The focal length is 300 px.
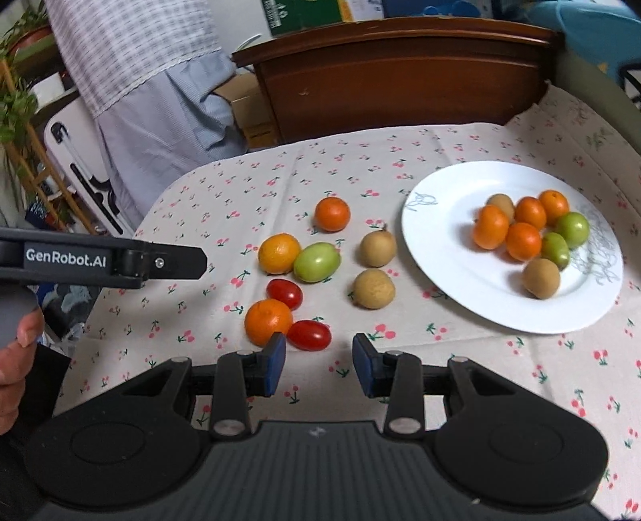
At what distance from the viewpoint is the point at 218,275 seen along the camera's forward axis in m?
0.265

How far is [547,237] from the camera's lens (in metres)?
0.174

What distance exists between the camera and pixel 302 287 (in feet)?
0.760

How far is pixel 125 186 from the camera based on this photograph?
64.3 cm

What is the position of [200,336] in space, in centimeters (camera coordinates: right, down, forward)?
(-9.3, 5.4, 22.1)

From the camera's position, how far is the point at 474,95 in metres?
0.334

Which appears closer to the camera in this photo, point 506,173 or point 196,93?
point 506,173

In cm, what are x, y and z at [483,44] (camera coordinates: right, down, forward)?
(22.5, -30.3, 26.9)

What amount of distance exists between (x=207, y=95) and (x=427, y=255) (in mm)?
607

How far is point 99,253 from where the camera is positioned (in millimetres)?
99

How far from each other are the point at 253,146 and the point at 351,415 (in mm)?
645

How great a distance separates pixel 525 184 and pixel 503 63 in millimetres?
206

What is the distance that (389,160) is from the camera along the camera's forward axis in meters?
0.330

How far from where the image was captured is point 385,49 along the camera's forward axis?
1.056ft

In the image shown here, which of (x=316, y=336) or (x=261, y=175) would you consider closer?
(x=316, y=336)

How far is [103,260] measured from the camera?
0.329 feet

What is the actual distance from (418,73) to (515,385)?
0.421 m

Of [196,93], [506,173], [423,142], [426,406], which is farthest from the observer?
[196,93]

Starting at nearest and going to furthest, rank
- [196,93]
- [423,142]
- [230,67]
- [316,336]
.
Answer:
[316,336] → [423,142] → [196,93] → [230,67]

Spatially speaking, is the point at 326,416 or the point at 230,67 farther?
the point at 230,67

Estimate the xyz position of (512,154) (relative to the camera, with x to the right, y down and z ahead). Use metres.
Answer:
(0.245, -0.144, 0.296)

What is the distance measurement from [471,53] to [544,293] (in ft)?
1.125

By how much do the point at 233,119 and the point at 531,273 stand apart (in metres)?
0.659
